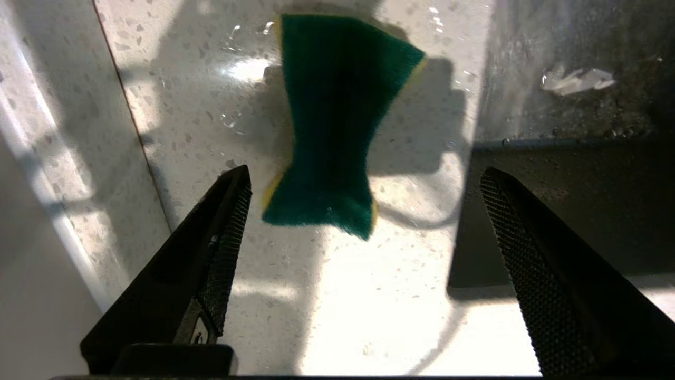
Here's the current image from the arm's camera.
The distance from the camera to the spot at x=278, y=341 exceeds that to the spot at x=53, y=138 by 11.6 cm.
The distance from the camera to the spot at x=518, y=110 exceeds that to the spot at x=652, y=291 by 13.4 cm.
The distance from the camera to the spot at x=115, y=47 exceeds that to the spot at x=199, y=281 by 5.5 cm.
